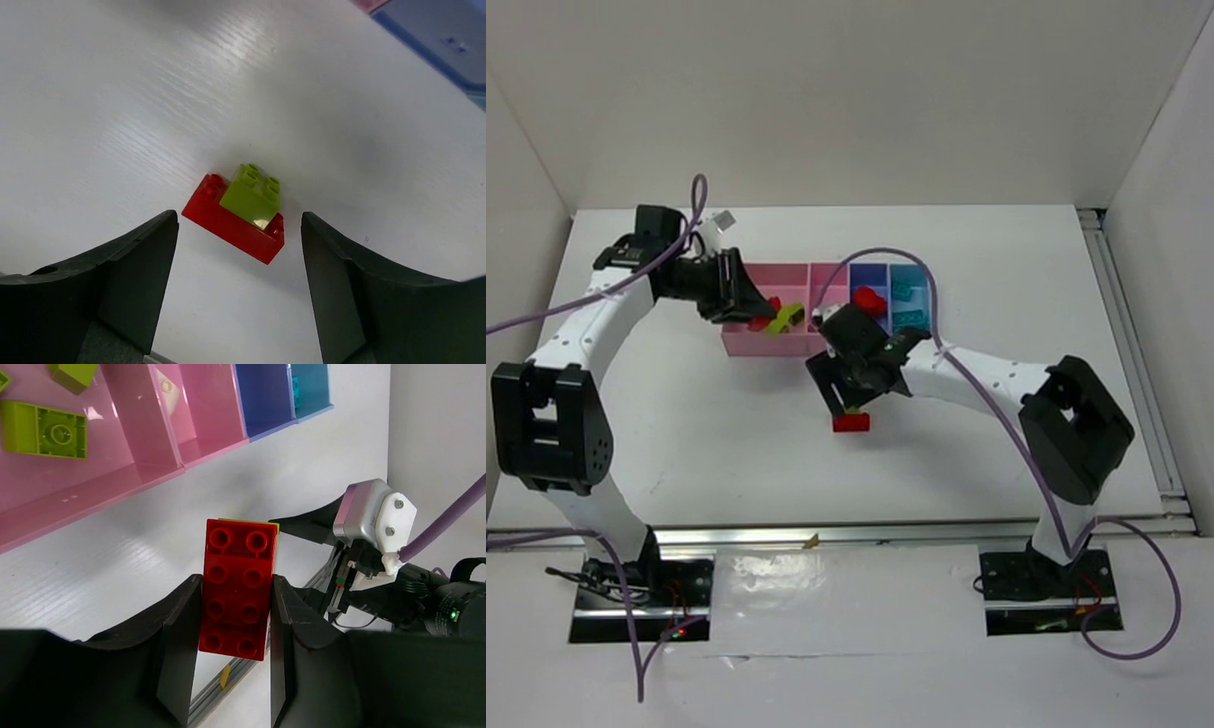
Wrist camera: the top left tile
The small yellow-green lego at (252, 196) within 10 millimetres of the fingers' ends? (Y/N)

N

